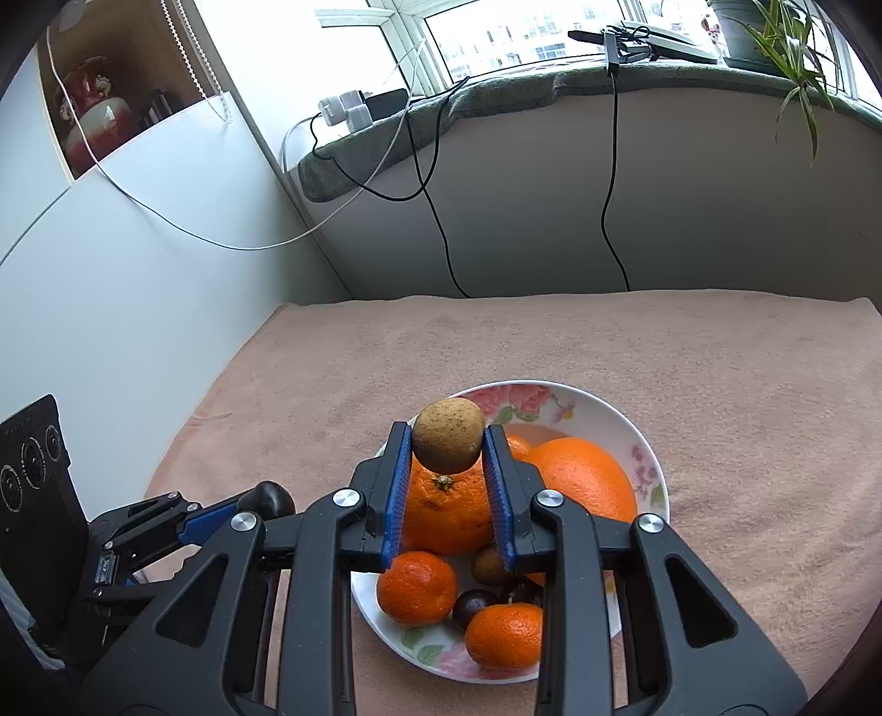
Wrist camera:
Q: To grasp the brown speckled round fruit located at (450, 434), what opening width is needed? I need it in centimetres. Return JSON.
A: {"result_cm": 2.5}
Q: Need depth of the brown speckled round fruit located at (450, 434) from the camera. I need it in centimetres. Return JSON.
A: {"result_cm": 11.1}
